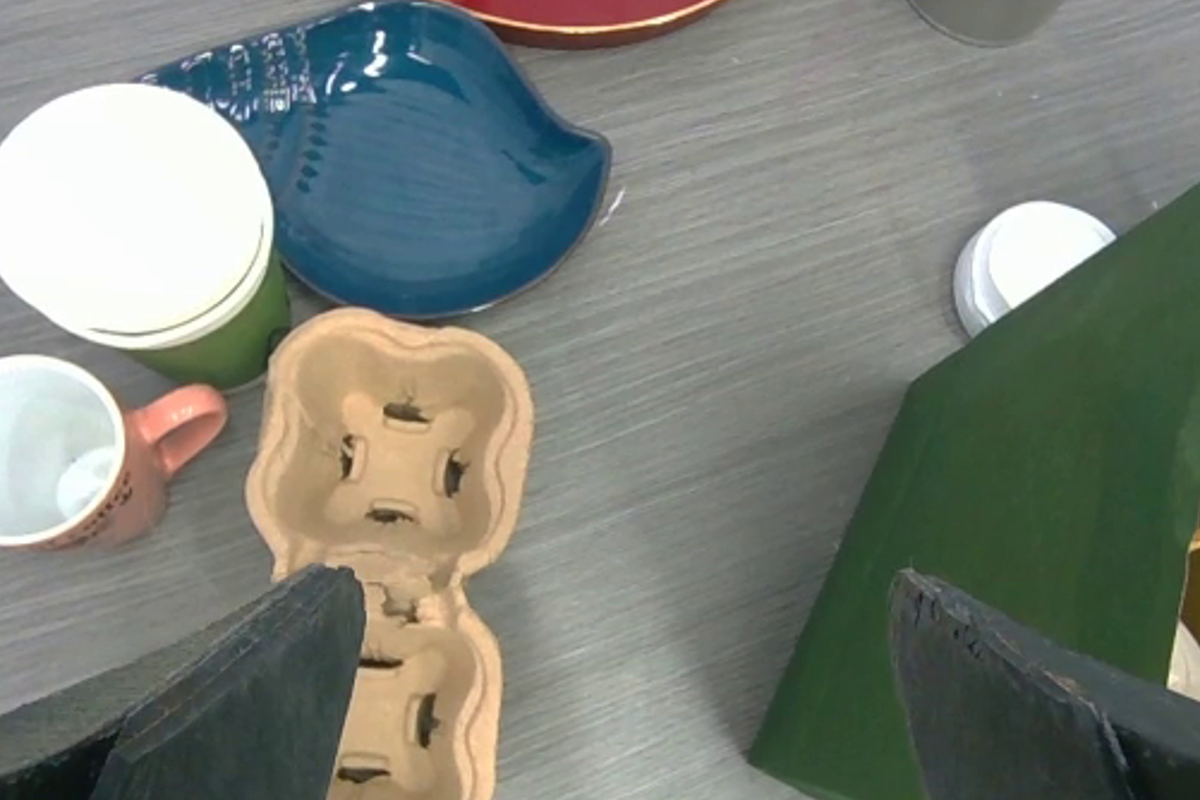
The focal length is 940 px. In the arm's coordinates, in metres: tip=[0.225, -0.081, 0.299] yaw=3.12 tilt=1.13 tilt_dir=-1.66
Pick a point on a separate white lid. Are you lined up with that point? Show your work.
Separate white lid: at (123, 204)
Where the gripper would land, going straight down: (543, 666)
Offset right in the image ≈ -0.150 m
Offset up in the image ≈ 0.146 m
Image right, in the arm's axes = (cos(yaw), sin(yaw)) = (cos(3.12), sin(3.12)) = (-1.000, 0.022)
Image up, in the arm's axes = (-sin(yaw), cos(yaw)) = (-0.022, -1.000)
Move = offset right * image right + offset up * image up = -0.150 * (-1.000, 0.022) + 0.146 * (-0.022, -1.000) = (0.147, -0.149) m
Target = tip + move = (0.225, -0.081) + (0.147, -0.149) = (0.372, -0.230) m
Length of the move = sqrt(0.147^2 + (-0.149)^2) = 0.209 m
Lined up (within 0.02 m)? 0.209 >= 0.02, so no
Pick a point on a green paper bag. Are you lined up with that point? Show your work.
Green paper bag: at (1050, 456)
Where the gripper would land, going straight down: (543, 666)
Offset right in the image ≈ 0.136 m
Offset up in the image ≈ 0.051 m
Image right, in the arm's axes = (cos(yaw), sin(yaw)) = (cos(3.12), sin(3.12)) = (-1.000, 0.022)
Image up, in the arm's axes = (-sin(yaw), cos(yaw)) = (-0.022, -1.000)
Move = offset right * image right + offset up * image up = 0.136 * (-1.000, 0.022) + 0.051 * (-0.022, -1.000) = (-0.137, -0.048) m
Target = tip + move = (0.225, -0.081) + (-0.137, -0.048) = (0.088, -0.129) m
Length of the move = sqrt((-0.137)^2 + (-0.048)^2) = 0.145 m
Lined up (within 0.02 m)? 0.145 >= 0.02, so no
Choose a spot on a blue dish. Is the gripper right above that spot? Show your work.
Blue dish: at (432, 190)
Where the gripper would land, going straight down: (543, 666)
Offset right in the image ≈ -0.060 m
Offset up in the image ≈ 0.225 m
Image right, in the arm's axes = (cos(yaw), sin(yaw)) = (cos(3.12), sin(3.12)) = (-1.000, 0.022)
Image up, in the arm's axes = (-sin(yaw), cos(yaw)) = (-0.022, -1.000)
Move = offset right * image right + offset up * image up = -0.060 * (-1.000, 0.022) + 0.225 * (-0.022, -1.000) = (0.055, -0.226) m
Target = tip + move = (0.225, -0.081) + (0.055, -0.226) = (0.280, -0.307) m
Length of the move = sqrt(0.055^2 + (-0.226)^2) = 0.233 m
Lined up (within 0.02 m)? 0.233 >= 0.02, so no
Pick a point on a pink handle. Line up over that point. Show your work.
Pink handle: at (180, 420)
Where the gripper would land, going straight down: (543, 666)
Offset right in the image ≈ -0.143 m
Offset up in the image ≈ 0.088 m
Image right, in the arm's axes = (cos(yaw), sin(yaw)) = (cos(3.12), sin(3.12)) = (-1.000, 0.022)
Image up, in the arm's axes = (-sin(yaw), cos(yaw)) = (-0.022, -1.000)
Move = offset right * image right + offset up * image up = -0.143 * (-1.000, 0.022) + 0.088 * (-0.022, -1.000) = (0.141, -0.091) m
Target = tip + move = (0.225, -0.081) + (0.141, -0.091) = (0.366, -0.172) m
Length of the move = sqrt(0.141^2 + (-0.091)^2) = 0.168 m
Lined up already (within 0.02 m)? 0.168 >= 0.02, so no
